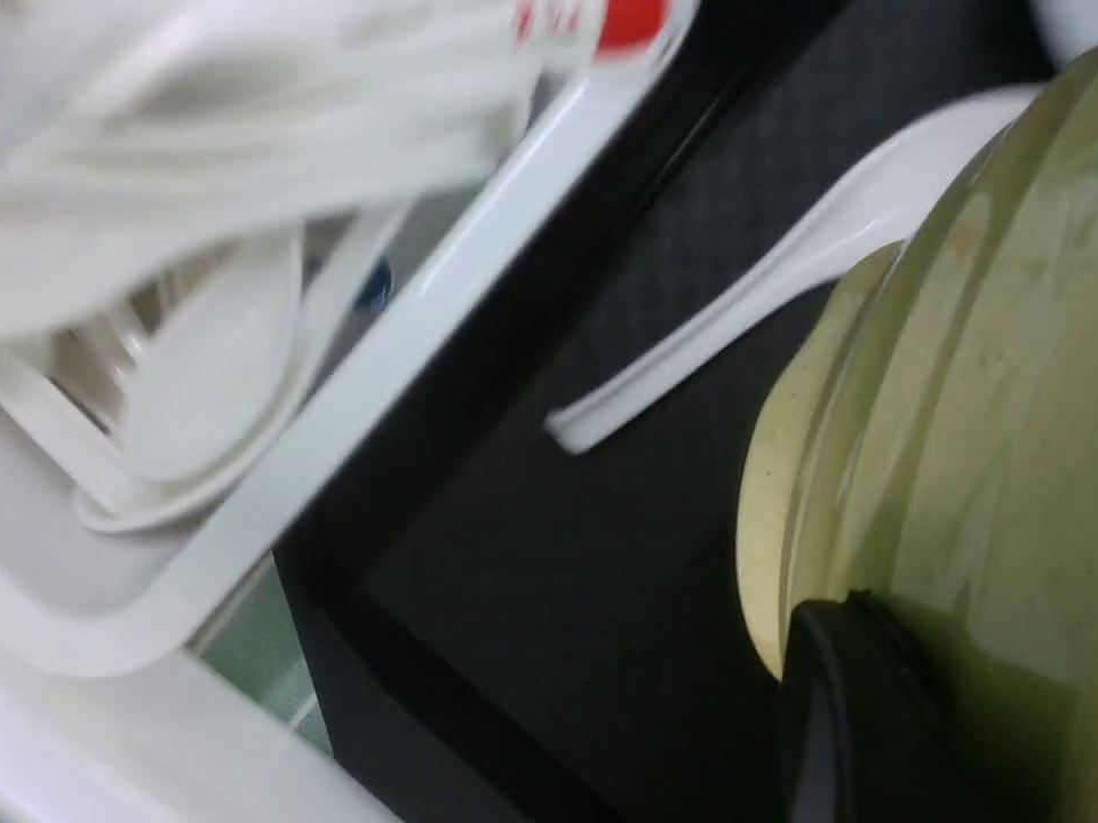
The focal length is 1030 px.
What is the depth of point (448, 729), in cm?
31.3
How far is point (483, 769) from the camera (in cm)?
31.2
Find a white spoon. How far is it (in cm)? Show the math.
Location: (772, 286)
Opposite edges: (572, 454), (1024, 84)
Size in the image = √((1024 − 572)² + (454 − 84)²) = 584 px
Actual size ≈ 16.6 cm
Distance from the camera = focal length × actual size ÷ size in the image = 1030 × 16.6 ÷ 584 = 29.3 cm
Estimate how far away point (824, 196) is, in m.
0.299
